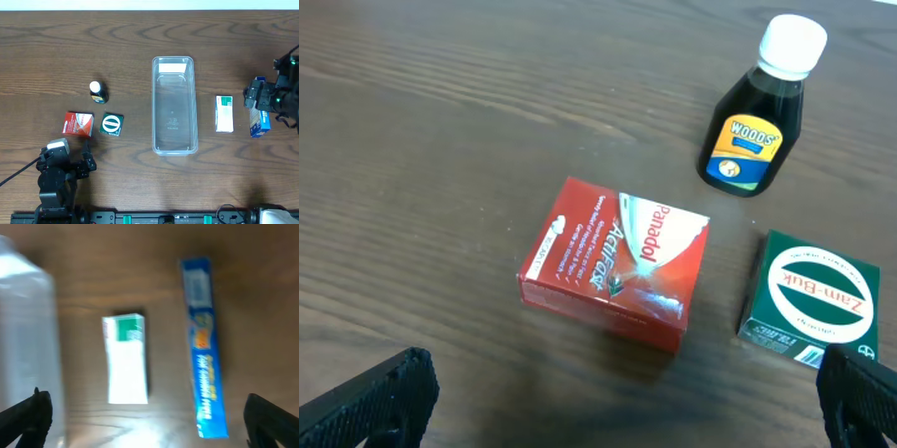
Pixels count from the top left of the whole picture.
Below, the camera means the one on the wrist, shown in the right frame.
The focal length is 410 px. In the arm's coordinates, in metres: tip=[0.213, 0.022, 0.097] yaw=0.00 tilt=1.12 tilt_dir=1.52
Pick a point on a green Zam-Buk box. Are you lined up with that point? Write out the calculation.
Green Zam-Buk box: at (814, 292)
Spot straight below the gripper: (587, 447)
Offset right in the image ≈ 0.114 m
Offset up in the image ≈ 0.071 m
Image right, in the arm's axes = (cos(yaw), sin(yaw)) = (cos(0.00), sin(0.00)) = (1.000, 0.000)
Image up, in the arm's axes = (-sin(yaw), cos(yaw)) = (0.000, 1.000)
Move = offset right × image right + offset up × image up = 0.114 × (1.000, 0.000) + 0.071 × (0.000, 1.000) = (0.114, 0.071) m
New position = tip + move = (0.213, 0.022) + (0.114, 0.071) = (0.327, 0.093) m
Distance to move = √(0.114² + 0.071²) = 0.134 m
Lined up (within 0.02 m)? 0.134 ≥ 0.02, so no
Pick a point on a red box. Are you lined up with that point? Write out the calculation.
Red box: at (614, 261)
Spot straight below the gripper: (587, 447)
Offset right in the image ≈ 0.008 m
Offset up in the image ≈ 0.080 m
Image right, in the arm's axes = (cos(yaw), sin(yaw)) = (cos(0.00), sin(0.00)) = (1.000, 0.000)
Image up, in the arm's axes = (-sin(yaw), cos(yaw)) = (0.000, 1.000)
Move = offset right × image right + offset up × image up = 0.008 × (1.000, 0.000) + 0.080 × (0.000, 1.000) = (0.008, 0.080) m
New position = tip + move = (0.213, 0.022) + (0.008, 0.080) = (0.221, 0.102) m
Distance to move = √(0.008² + 0.080²) = 0.080 m
Lined up (within 0.02 m)? 0.080 ≥ 0.02, so no
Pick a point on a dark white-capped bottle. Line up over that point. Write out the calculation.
Dark white-capped bottle: at (761, 112)
Spot straight below the gripper: (587, 447)
Offset right in the image ≈ 0.087 m
Offset up in the image ≈ 0.160 m
Image right, in the arm's axes = (cos(yaw), sin(yaw)) = (cos(0.00), sin(0.00)) = (1.000, 0.000)
Image up, in the arm's axes = (-sin(yaw), cos(yaw)) = (0.000, 1.000)
Move = offset right × image right + offset up × image up = 0.087 × (1.000, 0.000) + 0.160 × (0.000, 1.000) = (0.087, 0.160) m
New position = tip + move = (0.213, 0.022) + (0.087, 0.160) = (0.300, 0.182) m
Distance to move = √(0.087² + 0.160²) = 0.182 m
Lined up to begin with (within 0.02 m)? 0.182 ≥ 0.02, so no
